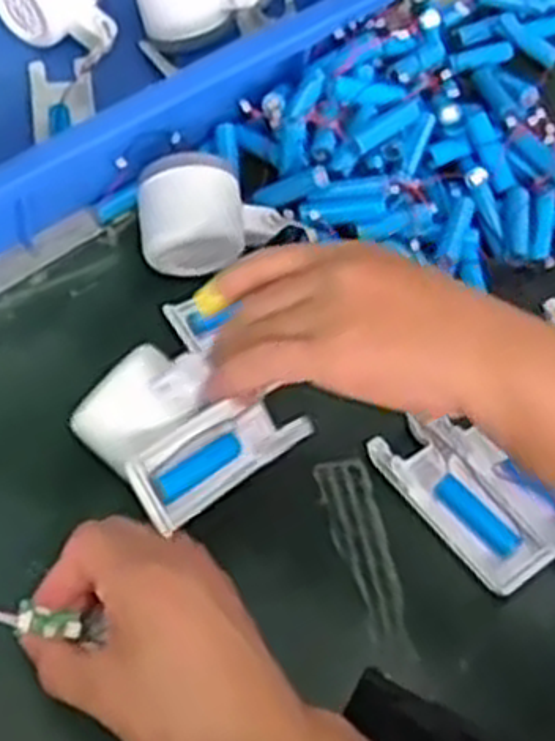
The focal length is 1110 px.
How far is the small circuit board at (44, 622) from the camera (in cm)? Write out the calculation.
Edge pixels: (16, 615), (83, 631)
Actual size ≈ 3.2 cm
Apparent size = sqrt((83 - 16)^2 + (631 - 615)^2) = 69 px
Depth = focal length * actual size / apparent size = 1110 * 3.2 / 69 = 51.5 cm
